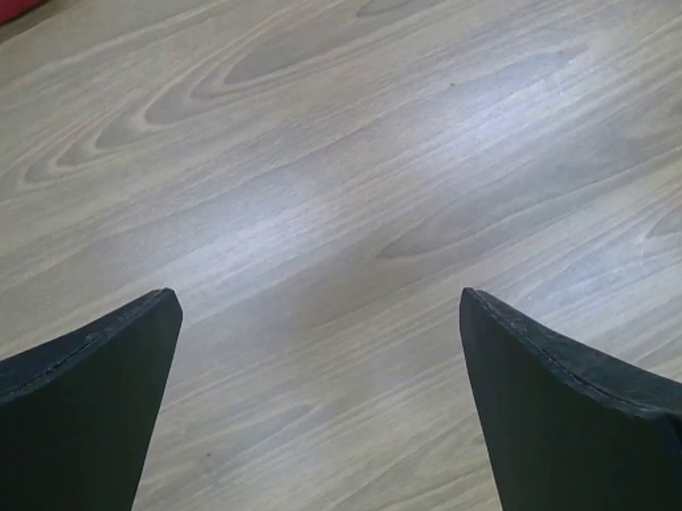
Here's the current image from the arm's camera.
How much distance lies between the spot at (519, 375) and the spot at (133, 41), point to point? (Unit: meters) Roughly 0.324 meters in a straight line.
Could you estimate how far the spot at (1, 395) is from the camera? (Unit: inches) That's 3.0 inches.
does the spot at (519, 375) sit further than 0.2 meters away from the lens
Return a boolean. False
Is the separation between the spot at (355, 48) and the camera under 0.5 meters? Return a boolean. True
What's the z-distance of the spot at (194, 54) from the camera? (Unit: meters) Estimated at 0.328 meters.
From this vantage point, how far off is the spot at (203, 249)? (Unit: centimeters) Roughly 33.0 centimeters.
